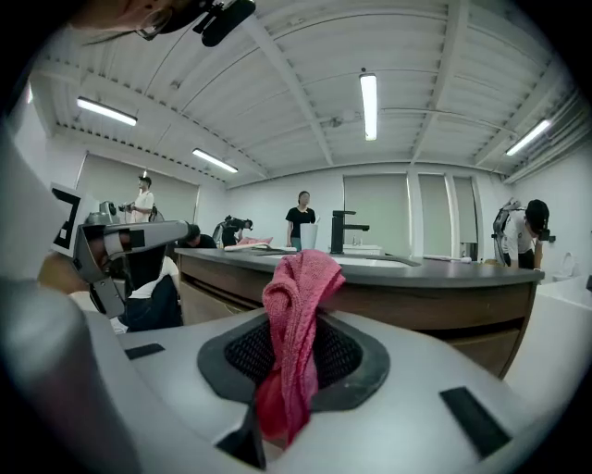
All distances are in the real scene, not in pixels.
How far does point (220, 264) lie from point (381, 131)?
123.85 inches

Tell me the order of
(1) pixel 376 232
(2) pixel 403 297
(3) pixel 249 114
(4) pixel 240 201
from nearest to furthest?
(2) pixel 403 297
(3) pixel 249 114
(1) pixel 376 232
(4) pixel 240 201

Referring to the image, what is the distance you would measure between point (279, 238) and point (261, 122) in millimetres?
2710

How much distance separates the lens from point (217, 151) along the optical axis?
2568 mm

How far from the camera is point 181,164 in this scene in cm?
307.1

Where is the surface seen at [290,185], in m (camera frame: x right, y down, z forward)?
(-0.156, -1.466, 3.710)

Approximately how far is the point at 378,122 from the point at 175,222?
2977mm

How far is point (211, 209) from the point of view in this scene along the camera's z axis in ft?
14.00

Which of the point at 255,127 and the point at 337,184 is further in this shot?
the point at 337,184

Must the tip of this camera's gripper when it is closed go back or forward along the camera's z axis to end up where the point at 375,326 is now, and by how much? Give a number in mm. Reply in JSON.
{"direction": "back", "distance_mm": 34}

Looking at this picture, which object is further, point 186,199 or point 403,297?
point 186,199

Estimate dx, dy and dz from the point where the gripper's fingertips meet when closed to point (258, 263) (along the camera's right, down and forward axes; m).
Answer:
(-0.052, -0.015, 0.102)

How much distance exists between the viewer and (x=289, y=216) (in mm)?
2277

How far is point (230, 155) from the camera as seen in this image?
8.837ft

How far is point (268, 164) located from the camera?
136.54 inches

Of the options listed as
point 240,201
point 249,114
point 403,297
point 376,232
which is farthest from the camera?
point 240,201

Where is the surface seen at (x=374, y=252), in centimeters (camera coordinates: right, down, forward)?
(142.9, 25.0, 237.4)

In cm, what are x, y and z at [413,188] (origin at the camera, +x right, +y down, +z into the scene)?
(256.9, -110.2, 242.9)

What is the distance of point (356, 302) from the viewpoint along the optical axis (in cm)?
15.1

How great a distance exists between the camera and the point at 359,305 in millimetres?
149

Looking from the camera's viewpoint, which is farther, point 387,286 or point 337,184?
point 337,184

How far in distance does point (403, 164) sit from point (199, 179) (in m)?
5.72

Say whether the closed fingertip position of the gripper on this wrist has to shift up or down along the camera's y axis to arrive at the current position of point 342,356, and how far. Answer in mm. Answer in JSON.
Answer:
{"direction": "down", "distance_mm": 22}

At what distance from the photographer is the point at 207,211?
4.16 meters

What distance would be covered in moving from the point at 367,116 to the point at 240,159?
2.74 meters

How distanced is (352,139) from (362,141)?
0.657ft

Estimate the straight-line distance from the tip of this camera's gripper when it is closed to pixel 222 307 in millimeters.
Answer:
227
